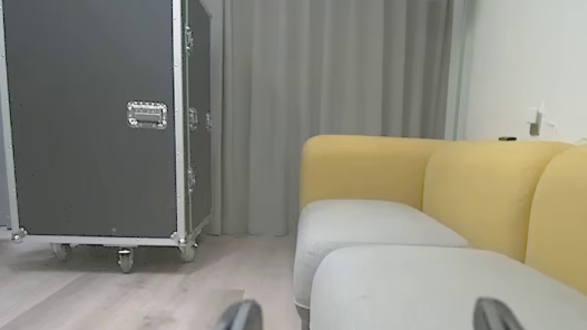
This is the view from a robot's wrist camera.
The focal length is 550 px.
Question: Let me know the depth of the point at (367, 104). Reply in plain English.
Answer: The depth at the point at (367, 104) is 360 cm.

Question: If I'm looking through this camera, how far away is the point at (516, 285)? Reply in plain English.
Answer: Along the camera's viewing axis, the point at (516, 285) is 104 cm out.

Question: Estimate how far from the lens the point at (311, 271) is. Reply in plain English.
Answer: The range from the camera to the point at (311, 271) is 168 cm.

Question: Tell me how far into the scene the point at (335, 102) sits, measured from the camera. Reply in plain English.
Answer: The distance from the camera to the point at (335, 102) is 359 cm.

Question: i need the depth for the point at (341, 295)
Reply in plain English.
Answer: The point at (341, 295) is at a depth of 108 cm.

Question: In terms of distance from the camera, does the point at (299, 15) exceed the point at (174, 21)?
Answer: Yes.

Question: Between the point at (367, 104) and the point at (341, 295), how far is it? Reply in plain English.
Answer: The direct distance between the point at (341, 295) and the point at (367, 104) works out to 263 cm.

Question: What's the straight distance from the point at (335, 102) over to the point at (299, 15)? Reply in plain English.
Answer: The vector from the point at (335, 102) to the point at (299, 15) has a length of 56 cm.

